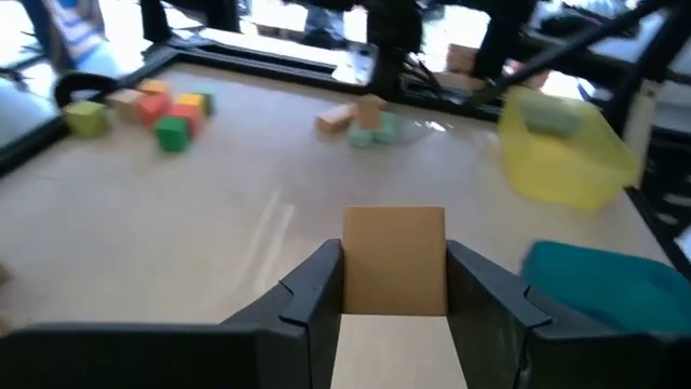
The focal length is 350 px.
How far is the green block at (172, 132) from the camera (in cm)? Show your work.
Real size ≈ 4.2 cm
Edges: (172, 117), (172, 151)
Size in the image = 151 - 117 = 34 px
Depth = focal length · real size / size in the image = 350 · 4.2 / 34 = 43.2 cm
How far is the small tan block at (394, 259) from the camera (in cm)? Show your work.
Real size ≈ 2.9 cm
Edges: (394, 208), (394, 314)
Size in the image = 314 - 208 = 106 px
Depth = focal length · real size / size in the image = 350 · 2.9 / 106 = 9.6 cm
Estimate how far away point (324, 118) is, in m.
0.50
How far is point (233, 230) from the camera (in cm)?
35.1
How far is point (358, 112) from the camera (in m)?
0.48
